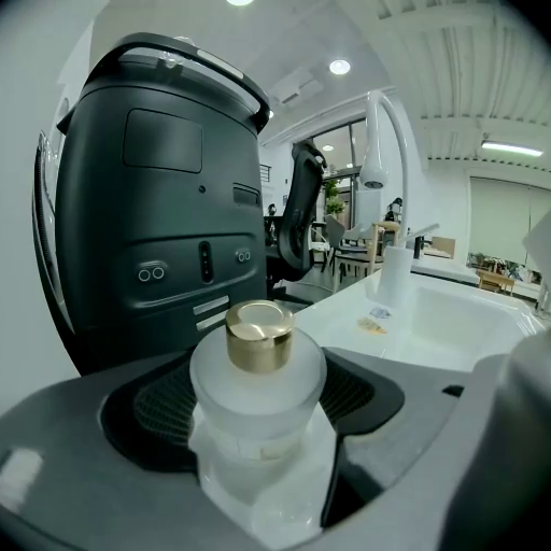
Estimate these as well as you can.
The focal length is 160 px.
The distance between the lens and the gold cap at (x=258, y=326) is 61 millimetres.
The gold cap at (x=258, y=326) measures 25 millimetres across.
